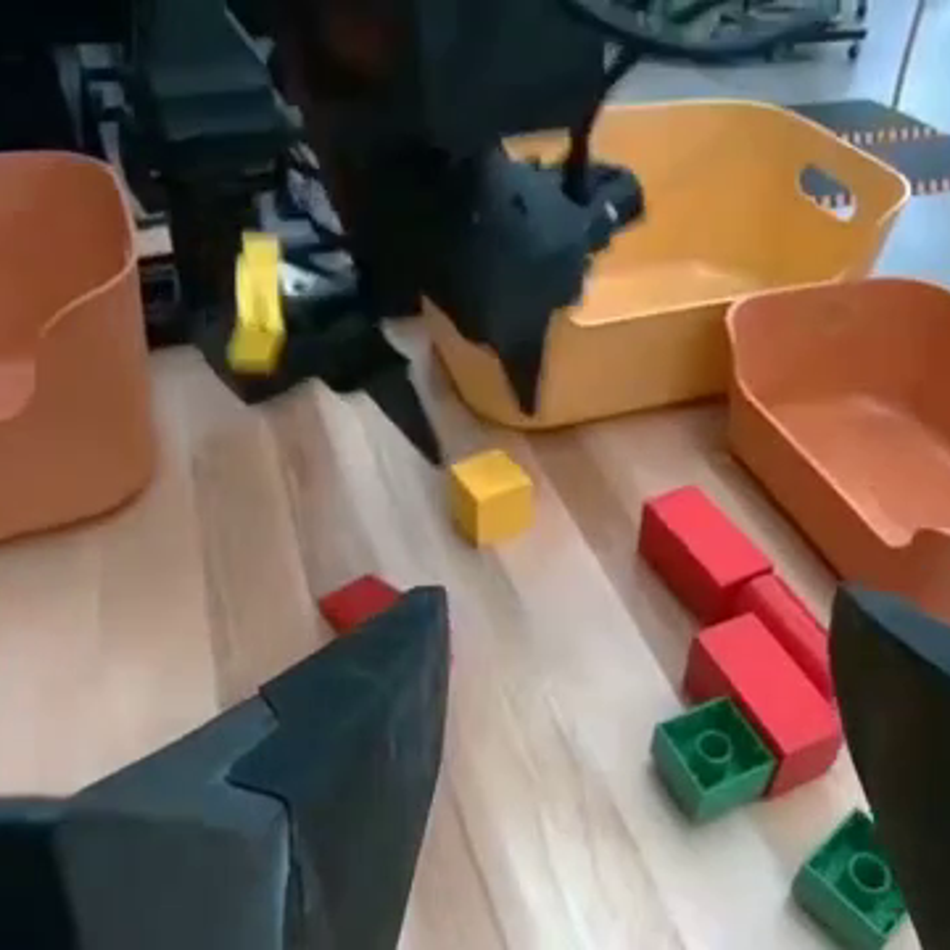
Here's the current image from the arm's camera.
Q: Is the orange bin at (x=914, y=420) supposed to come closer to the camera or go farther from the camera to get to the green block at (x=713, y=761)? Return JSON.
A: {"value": "closer"}
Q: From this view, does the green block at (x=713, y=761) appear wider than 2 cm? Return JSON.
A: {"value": true}
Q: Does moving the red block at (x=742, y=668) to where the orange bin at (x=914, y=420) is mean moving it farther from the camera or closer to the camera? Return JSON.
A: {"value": "farther"}
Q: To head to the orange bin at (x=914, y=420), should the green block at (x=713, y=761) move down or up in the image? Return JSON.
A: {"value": "up"}
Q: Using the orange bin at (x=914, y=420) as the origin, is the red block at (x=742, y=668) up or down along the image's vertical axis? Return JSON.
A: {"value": "down"}
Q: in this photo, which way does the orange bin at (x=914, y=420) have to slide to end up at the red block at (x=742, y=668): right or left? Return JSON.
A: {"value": "left"}
